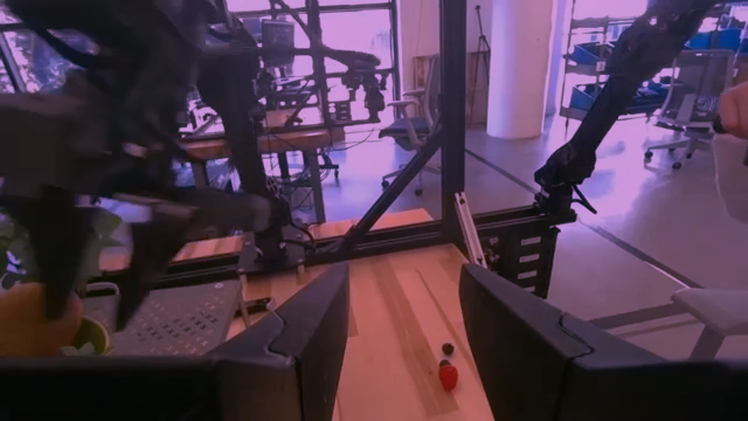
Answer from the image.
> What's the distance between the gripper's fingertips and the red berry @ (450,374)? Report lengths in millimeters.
The fingertips are 390 millimetres from the red berry @ (450,374).
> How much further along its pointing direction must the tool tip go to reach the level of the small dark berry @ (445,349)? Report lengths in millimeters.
314 millimetres or so.
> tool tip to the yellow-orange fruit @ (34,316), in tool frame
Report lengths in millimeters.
The yellow-orange fruit @ (34,316) is 232 millimetres left, 90 millimetres down and 108 millimetres forward.
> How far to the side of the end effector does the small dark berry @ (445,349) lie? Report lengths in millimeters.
Looks like 81 millimetres right.
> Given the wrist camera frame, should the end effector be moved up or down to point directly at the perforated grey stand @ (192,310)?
Move down in the image.
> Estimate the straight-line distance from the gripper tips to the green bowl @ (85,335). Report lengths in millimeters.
It's 281 millimetres.
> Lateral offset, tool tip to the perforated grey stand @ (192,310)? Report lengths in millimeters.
For the perforated grey stand @ (192,310): 208 millimetres left.
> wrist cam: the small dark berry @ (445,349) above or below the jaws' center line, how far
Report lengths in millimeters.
Moving 283 millimetres down aligns it.
